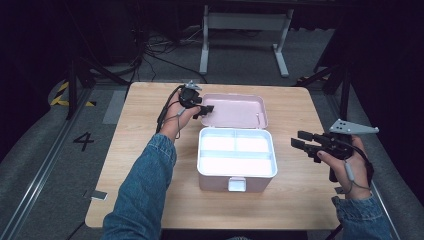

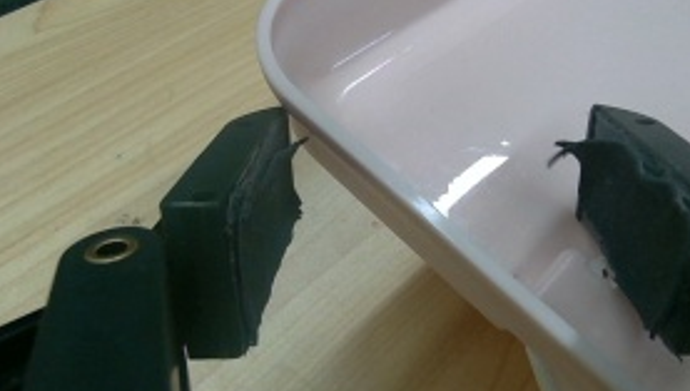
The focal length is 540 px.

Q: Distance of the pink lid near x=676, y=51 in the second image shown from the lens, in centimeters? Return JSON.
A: {"answer_cm": 15.8}
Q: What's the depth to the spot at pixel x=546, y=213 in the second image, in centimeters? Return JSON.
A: {"answer_cm": 12.8}
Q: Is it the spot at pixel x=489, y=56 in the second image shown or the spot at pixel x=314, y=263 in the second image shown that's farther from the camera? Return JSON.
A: {"answer": "spot at pixel x=314, y=263 in the second image shown"}
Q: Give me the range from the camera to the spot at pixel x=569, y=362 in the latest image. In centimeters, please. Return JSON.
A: {"answer_cm": 7.7}
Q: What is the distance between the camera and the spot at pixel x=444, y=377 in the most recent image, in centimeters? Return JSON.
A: {"answer_cm": 17.8}
